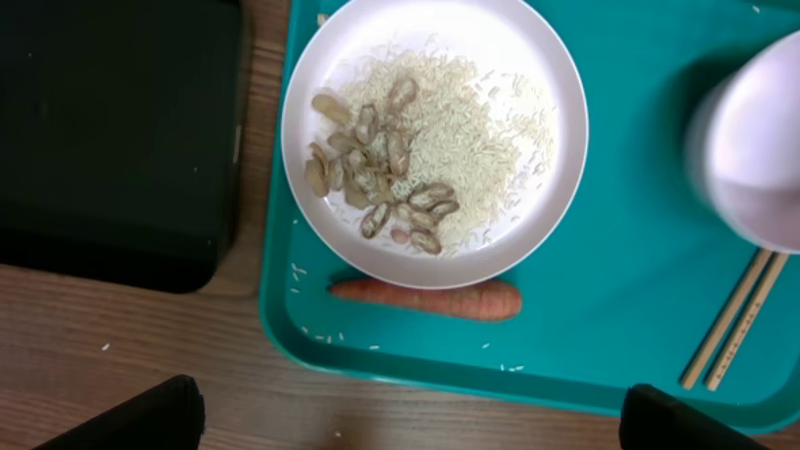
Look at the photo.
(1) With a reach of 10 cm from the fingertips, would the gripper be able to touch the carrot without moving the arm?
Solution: nope
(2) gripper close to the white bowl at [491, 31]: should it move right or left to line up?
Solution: right
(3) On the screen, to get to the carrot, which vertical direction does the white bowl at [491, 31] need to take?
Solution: down
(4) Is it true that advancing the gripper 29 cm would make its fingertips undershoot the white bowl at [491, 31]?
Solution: nope
